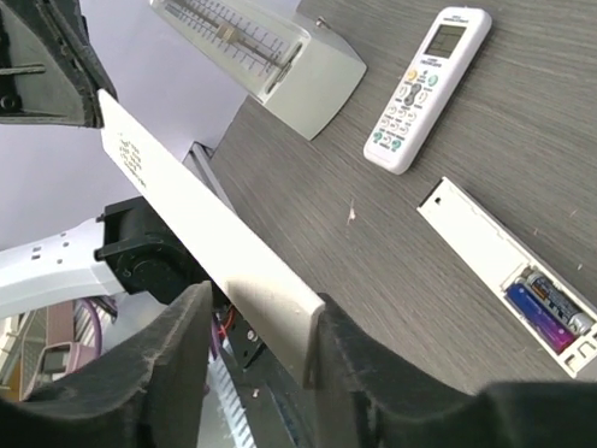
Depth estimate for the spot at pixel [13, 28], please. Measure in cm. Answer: 23.3 cm
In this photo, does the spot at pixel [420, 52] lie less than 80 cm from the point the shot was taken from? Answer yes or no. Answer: yes
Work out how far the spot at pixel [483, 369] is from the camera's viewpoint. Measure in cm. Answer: 31.2 cm
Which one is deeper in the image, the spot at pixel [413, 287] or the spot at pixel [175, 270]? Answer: the spot at pixel [175, 270]
